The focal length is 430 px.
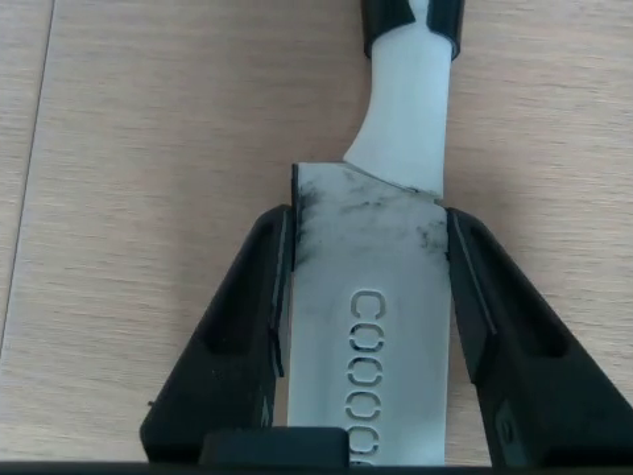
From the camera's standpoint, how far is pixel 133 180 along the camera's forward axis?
149 millimetres

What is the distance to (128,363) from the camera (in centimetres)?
14.7

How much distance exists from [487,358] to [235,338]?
0.05 metres

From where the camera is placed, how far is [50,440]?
148 mm

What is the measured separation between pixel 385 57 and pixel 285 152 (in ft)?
0.14

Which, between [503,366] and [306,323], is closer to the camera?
[503,366]

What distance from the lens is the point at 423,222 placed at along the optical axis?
0.12 metres

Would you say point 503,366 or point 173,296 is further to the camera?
point 173,296

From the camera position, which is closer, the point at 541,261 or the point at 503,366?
the point at 503,366

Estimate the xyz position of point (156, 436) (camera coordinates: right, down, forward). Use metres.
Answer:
(-0.025, 0.031, 0.067)

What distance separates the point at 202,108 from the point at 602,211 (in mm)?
136

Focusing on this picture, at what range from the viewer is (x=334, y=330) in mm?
115

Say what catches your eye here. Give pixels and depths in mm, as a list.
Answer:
- pale knife (371, 285): 115 mm

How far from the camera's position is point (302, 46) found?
0.14 metres

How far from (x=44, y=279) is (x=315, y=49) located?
0.396 feet

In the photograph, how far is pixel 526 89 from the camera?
13.5cm

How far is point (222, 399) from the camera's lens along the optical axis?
0.238ft

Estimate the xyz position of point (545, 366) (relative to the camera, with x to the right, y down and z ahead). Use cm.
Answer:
(4.1, 2.3, 7.5)
